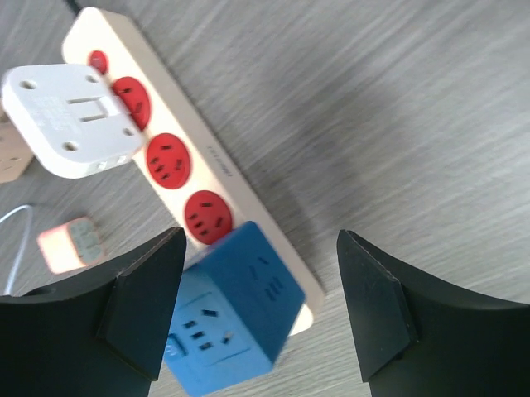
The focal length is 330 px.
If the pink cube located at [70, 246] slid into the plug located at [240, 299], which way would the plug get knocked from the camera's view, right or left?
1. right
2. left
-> 1.
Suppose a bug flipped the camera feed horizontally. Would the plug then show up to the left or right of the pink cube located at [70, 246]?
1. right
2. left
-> 2.
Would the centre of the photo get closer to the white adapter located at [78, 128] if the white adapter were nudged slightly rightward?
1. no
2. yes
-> 2.
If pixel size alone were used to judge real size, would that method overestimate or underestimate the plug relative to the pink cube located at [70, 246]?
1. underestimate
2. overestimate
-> 2.
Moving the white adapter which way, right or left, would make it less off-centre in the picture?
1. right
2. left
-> 1.
